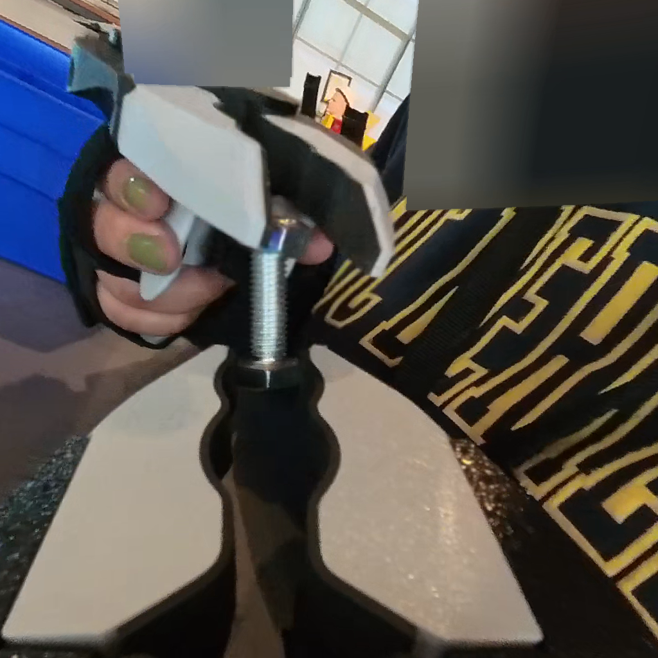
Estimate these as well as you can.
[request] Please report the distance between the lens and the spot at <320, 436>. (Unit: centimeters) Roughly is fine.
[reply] roughly 10 cm
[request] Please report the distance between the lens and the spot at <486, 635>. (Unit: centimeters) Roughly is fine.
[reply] roughly 6 cm
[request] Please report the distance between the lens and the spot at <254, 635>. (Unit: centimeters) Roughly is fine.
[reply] roughly 17 cm
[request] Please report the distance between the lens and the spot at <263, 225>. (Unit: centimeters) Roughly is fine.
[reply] roughly 10 cm
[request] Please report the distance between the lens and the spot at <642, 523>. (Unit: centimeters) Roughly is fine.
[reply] roughly 11 cm
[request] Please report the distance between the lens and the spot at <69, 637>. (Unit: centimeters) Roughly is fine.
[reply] roughly 6 cm
